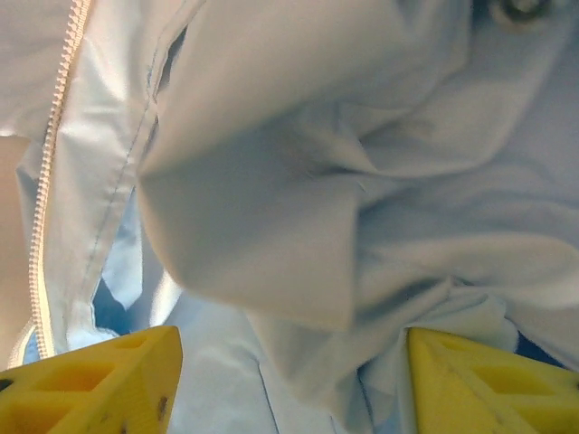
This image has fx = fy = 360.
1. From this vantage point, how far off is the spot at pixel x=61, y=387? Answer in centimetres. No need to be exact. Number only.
7
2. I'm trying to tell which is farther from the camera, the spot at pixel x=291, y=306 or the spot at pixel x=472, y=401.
spot at pixel x=291, y=306
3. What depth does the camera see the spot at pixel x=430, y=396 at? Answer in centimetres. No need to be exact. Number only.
8
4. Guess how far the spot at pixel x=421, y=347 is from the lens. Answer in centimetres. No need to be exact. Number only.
8
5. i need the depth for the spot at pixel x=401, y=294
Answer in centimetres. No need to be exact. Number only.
10
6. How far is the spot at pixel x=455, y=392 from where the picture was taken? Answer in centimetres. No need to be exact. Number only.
7
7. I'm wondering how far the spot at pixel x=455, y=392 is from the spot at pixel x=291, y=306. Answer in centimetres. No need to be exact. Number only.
4
